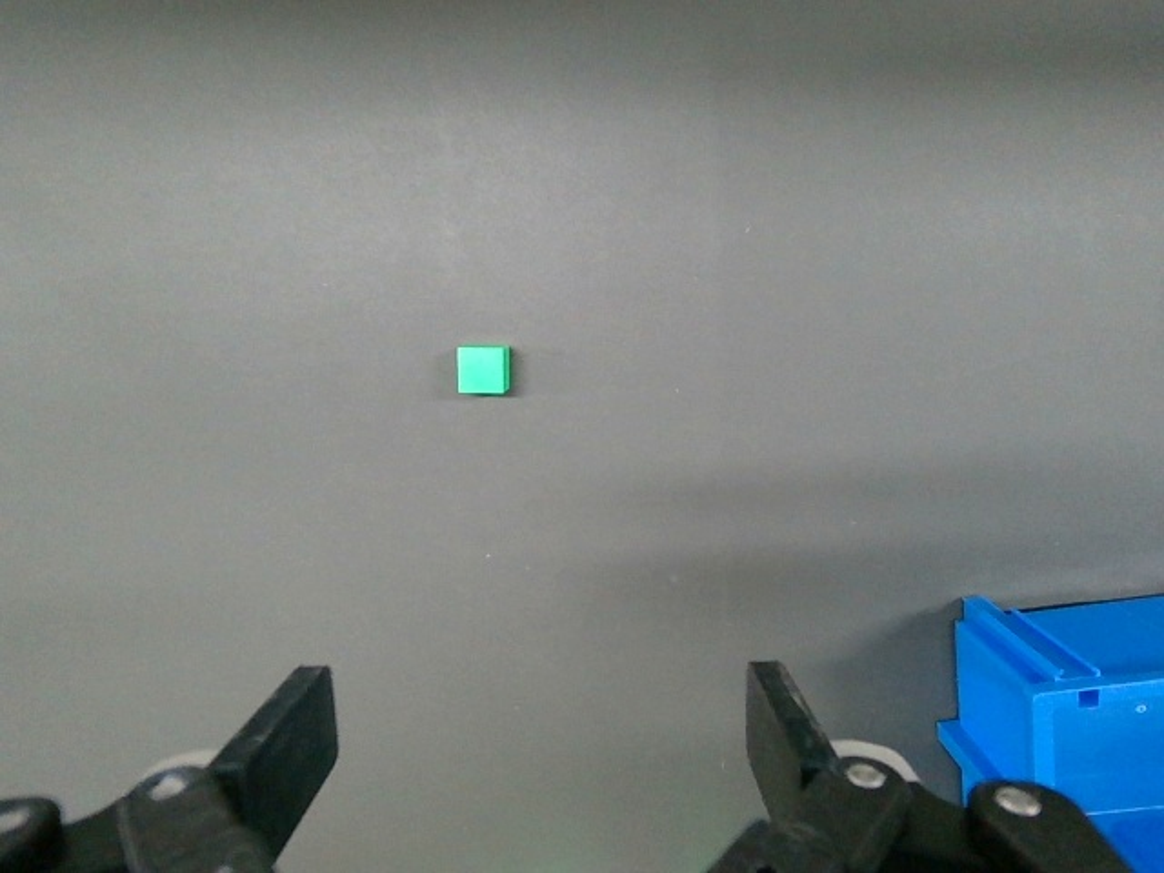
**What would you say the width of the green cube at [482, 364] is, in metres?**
About 0.043 metres

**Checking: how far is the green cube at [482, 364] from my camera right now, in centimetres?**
About 55.9 centimetres

